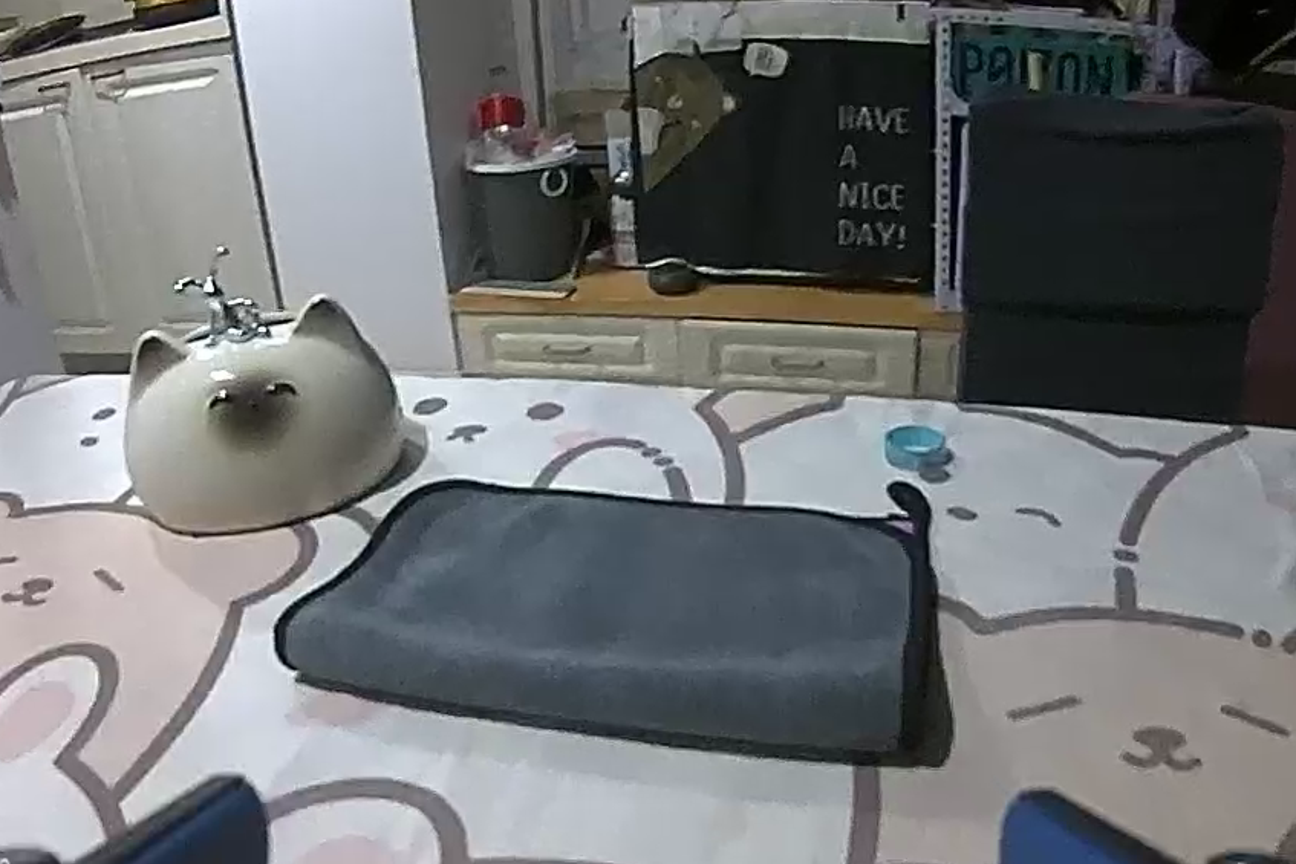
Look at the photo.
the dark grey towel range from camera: 0.537 m
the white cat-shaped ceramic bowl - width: 0.115 m
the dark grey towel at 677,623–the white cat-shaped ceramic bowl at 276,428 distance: 0.270 m
